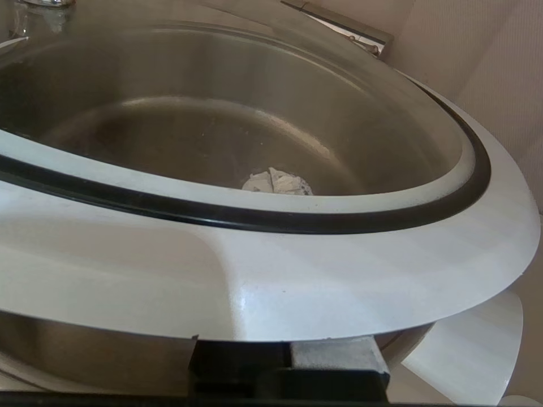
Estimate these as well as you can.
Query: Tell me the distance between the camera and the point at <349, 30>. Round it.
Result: 33 cm
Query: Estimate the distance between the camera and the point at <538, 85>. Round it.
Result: 31 cm
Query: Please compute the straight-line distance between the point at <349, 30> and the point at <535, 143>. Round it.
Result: 19 cm
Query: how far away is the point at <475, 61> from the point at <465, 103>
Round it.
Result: 4 cm
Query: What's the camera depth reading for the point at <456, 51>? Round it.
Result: 32 cm
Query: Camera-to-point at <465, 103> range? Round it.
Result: 34 cm
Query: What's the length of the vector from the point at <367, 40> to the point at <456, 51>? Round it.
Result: 7 cm
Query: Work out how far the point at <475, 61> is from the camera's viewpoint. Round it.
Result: 32 cm
